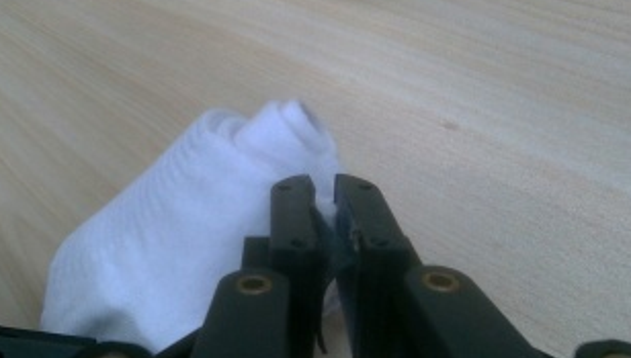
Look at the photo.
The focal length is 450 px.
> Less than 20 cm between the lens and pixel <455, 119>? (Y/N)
Y
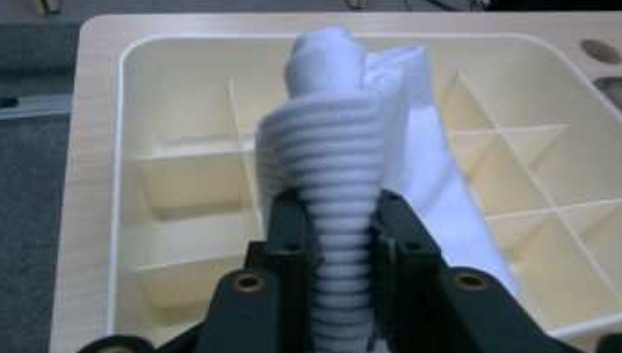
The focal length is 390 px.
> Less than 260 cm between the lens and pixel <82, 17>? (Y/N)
Y
